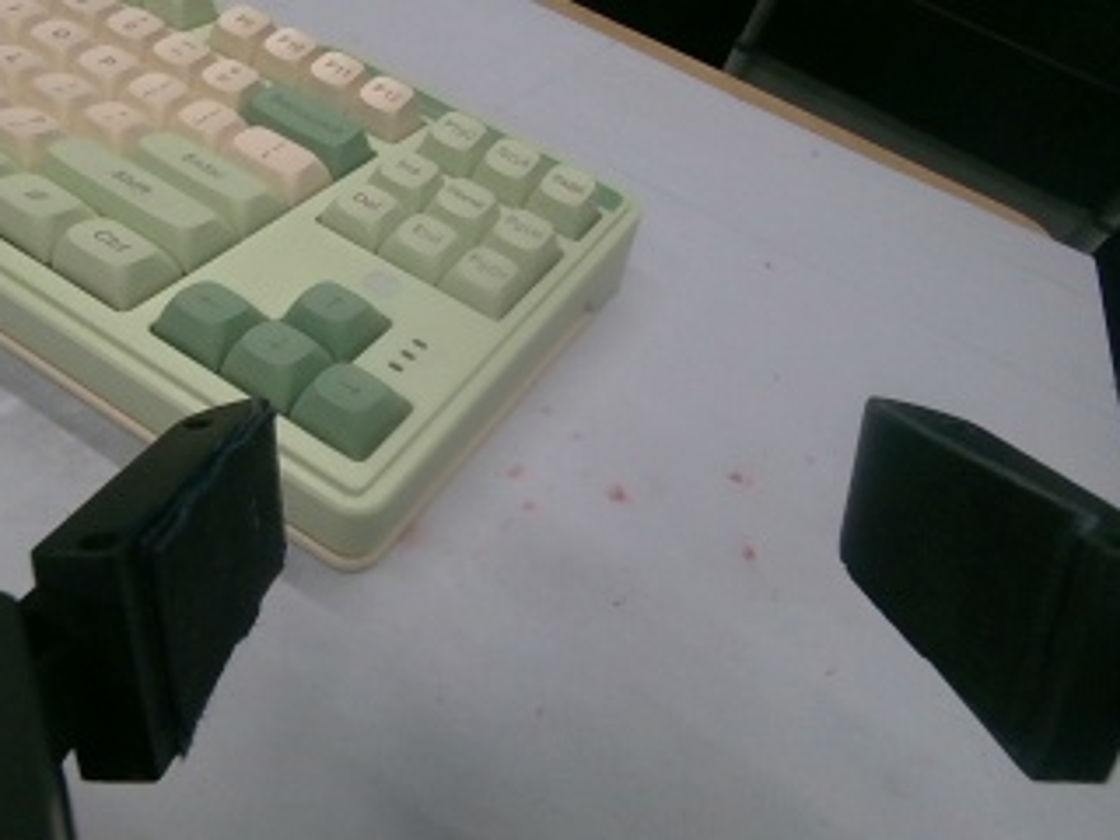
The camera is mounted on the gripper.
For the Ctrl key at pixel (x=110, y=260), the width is 2.2 centimetres.
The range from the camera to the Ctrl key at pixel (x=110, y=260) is 16.6 centimetres.
